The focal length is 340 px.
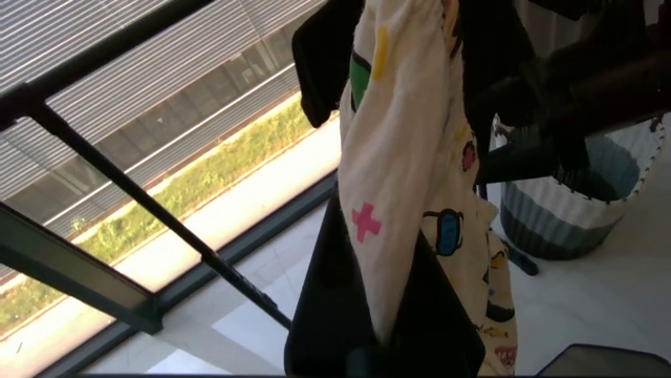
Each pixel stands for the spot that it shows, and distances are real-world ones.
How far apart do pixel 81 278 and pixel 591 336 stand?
144.0cm

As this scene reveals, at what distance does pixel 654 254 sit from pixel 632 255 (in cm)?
5.6

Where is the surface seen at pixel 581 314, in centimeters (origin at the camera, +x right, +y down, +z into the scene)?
(70.2, 35.3, 96.5)

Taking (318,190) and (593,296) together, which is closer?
(593,296)

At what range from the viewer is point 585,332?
0.94 metres

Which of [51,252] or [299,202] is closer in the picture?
[51,252]

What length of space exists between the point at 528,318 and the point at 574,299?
14.7cm

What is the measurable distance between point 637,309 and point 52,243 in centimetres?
167.3

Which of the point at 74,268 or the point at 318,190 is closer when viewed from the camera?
the point at 74,268

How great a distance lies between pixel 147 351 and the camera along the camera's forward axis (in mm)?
1159

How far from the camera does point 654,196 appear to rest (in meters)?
1.14

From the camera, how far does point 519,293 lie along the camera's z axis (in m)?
1.02

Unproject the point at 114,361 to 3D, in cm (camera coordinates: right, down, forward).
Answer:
(-75.0, 59.1, 116.9)

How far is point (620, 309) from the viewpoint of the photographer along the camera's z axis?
96.0 centimetres

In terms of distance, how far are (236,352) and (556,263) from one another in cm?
103.4

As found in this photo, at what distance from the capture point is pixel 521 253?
1.05 meters

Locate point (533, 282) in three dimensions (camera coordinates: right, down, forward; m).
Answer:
(0.606, 0.283, 1.035)

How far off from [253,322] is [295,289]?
0.565ft

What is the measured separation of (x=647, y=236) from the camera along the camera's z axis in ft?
3.52

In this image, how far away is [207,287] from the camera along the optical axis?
1254mm

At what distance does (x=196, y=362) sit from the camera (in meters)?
1.09
